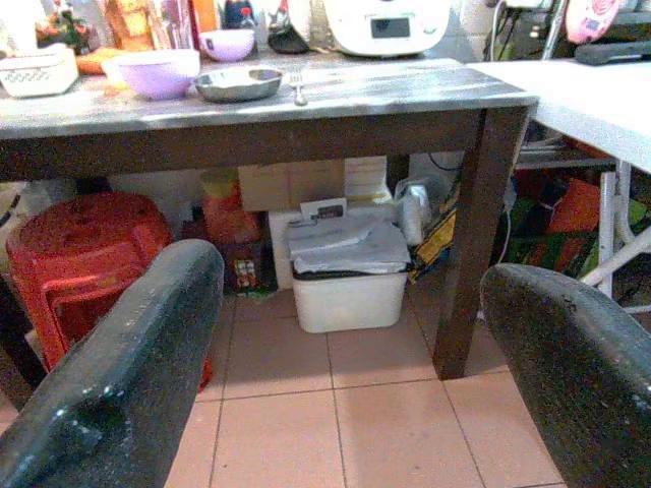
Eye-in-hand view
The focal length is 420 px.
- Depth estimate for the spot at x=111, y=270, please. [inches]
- Approx. 31.5 inches.
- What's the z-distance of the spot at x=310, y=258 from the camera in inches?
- Approx. 41.8 inches.
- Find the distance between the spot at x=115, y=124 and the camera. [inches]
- Approx. 23.2 inches.
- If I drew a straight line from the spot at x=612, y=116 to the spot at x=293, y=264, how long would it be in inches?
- Approx. 29.0 inches.
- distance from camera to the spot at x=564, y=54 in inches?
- Approx. 36.5 inches.
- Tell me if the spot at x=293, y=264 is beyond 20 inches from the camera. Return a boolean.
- True
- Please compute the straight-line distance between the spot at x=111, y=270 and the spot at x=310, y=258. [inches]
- Approx. 18.1 inches.
